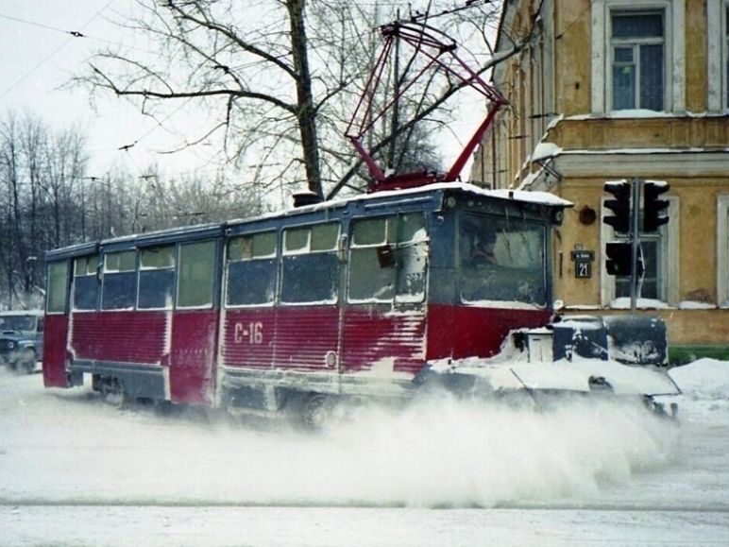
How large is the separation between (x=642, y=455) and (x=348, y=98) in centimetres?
1406

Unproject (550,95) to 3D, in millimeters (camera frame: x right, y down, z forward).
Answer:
(4484, -4290, 21116)

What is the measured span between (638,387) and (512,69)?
71.1ft

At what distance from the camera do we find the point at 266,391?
11.9 metres

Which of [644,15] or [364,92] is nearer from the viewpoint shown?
[364,92]

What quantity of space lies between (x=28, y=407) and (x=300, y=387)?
24.9ft

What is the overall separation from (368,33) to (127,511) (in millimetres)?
14811

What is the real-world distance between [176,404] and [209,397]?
300 cm

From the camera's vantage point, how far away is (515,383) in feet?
28.0

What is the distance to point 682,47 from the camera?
19187mm

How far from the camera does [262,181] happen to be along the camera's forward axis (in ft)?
68.9

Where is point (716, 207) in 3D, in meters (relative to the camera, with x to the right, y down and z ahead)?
(7.73, -1.45, 19.18)

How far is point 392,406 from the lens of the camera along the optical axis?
389 inches

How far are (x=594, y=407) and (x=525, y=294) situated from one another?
6.59 feet

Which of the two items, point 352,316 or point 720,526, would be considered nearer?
point 720,526

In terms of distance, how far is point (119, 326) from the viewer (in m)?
16.1

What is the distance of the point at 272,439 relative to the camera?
38.4 feet

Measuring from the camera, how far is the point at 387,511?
7.26 m

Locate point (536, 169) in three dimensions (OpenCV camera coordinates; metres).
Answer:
(4.45, -2.68, 22.57)

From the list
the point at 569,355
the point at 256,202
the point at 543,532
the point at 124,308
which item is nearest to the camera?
the point at 543,532

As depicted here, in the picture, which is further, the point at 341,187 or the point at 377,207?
the point at 341,187

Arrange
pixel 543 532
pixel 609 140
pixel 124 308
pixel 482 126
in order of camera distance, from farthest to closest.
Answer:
pixel 609 140 > pixel 124 308 > pixel 482 126 > pixel 543 532

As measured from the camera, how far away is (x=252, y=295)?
12562 millimetres
